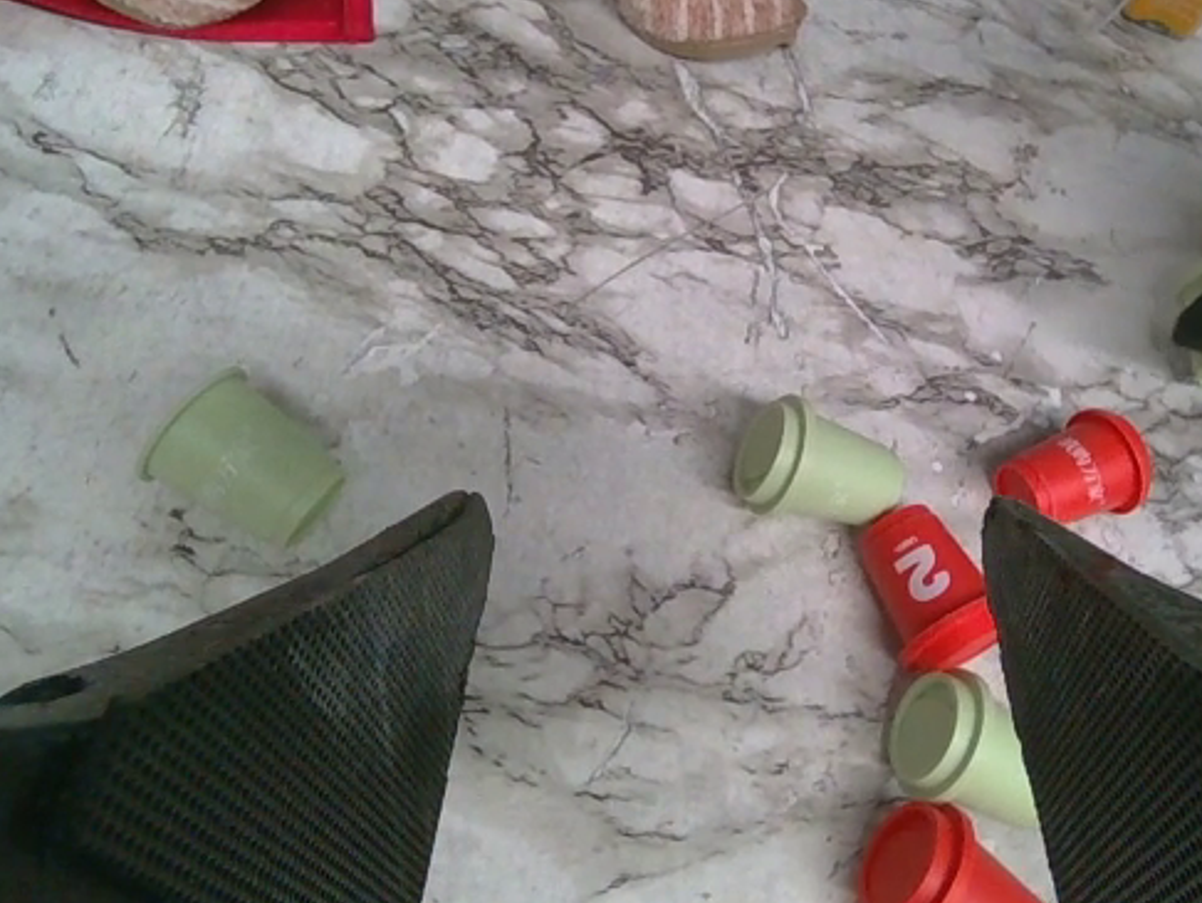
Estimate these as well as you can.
check: width of the green capsule at <817, 461> < 0.01 m?
no

How long is the green capsule at <817, 461> physically in m?
0.049

How far is the red capsule at <926, 580> from where the picture was taken in m?
0.266

